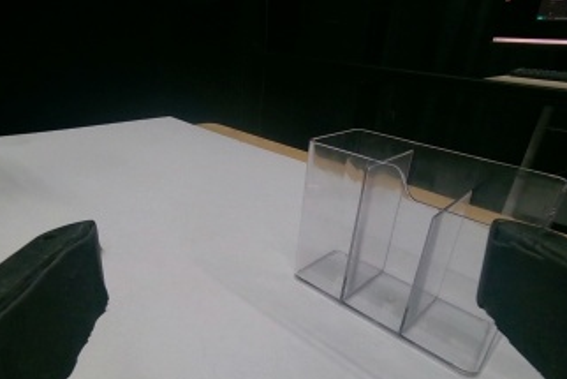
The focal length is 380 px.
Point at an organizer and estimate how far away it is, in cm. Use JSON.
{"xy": [404, 201], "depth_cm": 20.2}
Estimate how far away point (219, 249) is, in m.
0.309
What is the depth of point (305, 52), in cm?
151.4
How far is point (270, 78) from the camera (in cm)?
156.0
